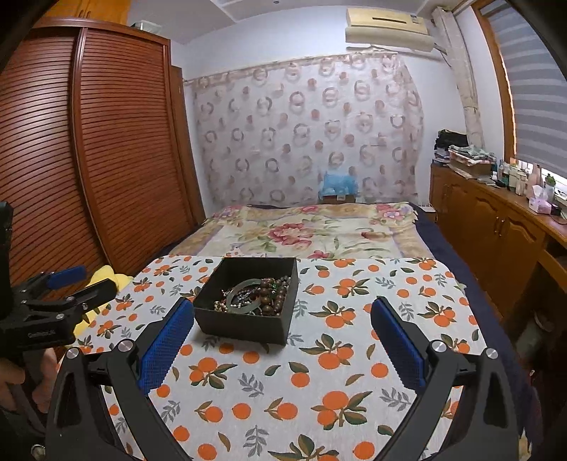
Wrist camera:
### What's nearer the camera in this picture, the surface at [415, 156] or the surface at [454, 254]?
the surface at [454, 254]

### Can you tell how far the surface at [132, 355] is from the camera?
0.06 meters

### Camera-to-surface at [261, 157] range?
2.09 meters

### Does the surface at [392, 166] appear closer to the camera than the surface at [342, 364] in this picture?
nope

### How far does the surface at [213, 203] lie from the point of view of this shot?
2.43 meters

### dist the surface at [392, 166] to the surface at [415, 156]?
0.28 meters

